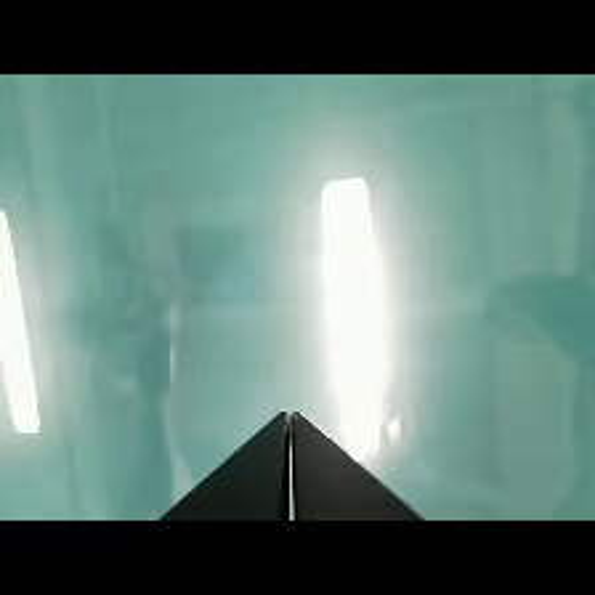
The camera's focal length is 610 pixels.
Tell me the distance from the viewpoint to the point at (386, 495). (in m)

0.136 metres.

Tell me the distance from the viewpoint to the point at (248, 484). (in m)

0.142 metres.

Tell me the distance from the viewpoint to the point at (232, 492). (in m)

0.138 metres.

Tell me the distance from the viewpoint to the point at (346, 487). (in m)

0.139 metres.

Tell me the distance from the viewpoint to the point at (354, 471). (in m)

0.149 metres.

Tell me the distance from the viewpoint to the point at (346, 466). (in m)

0.152 metres.

